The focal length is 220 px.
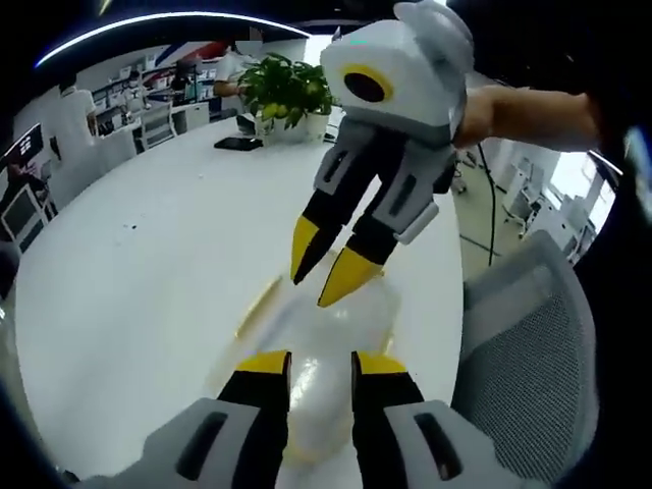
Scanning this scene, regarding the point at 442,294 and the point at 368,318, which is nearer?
the point at 368,318

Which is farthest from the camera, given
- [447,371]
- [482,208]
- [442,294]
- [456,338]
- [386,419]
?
[482,208]

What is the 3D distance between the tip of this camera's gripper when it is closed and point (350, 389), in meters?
0.112

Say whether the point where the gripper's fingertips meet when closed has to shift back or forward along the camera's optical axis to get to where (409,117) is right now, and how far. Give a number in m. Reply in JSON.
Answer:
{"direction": "back", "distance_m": 0.034}

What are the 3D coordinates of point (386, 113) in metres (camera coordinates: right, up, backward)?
(0.035, 0.077, -0.099)

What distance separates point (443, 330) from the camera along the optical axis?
9.52 inches

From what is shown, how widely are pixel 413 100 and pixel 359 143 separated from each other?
0.196ft

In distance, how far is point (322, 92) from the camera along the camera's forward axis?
1.764 ft

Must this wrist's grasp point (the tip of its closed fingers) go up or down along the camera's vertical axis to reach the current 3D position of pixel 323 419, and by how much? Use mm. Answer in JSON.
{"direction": "down", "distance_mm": 110}

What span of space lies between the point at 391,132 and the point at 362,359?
137 millimetres

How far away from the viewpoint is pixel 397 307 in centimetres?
26.4

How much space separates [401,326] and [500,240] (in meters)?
2.607

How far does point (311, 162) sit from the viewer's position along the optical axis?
551mm

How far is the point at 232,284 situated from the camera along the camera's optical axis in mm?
257

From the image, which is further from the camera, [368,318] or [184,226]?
[184,226]

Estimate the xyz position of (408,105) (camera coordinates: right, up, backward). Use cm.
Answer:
(4.1, 7.1, -8.1)

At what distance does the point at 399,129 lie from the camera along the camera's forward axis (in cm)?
11.0

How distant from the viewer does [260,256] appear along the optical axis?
297mm

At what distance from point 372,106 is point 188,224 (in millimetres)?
350

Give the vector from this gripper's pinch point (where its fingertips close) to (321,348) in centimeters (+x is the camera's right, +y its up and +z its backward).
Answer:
(0.1, -5.4, -9.1)

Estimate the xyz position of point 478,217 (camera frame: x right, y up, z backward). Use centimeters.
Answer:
(195.8, 42.8, -218.3)

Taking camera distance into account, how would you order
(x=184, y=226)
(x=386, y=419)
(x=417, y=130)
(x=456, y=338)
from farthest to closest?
(x=184, y=226) > (x=456, y=338) > (x=417, y=130) > (x=386, y=419)

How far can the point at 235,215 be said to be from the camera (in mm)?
355

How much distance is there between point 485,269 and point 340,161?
0.993ft

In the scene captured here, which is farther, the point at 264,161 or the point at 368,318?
the point at 264,161

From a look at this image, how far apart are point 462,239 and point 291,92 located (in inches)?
77.74

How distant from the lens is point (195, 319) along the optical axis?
214 mm
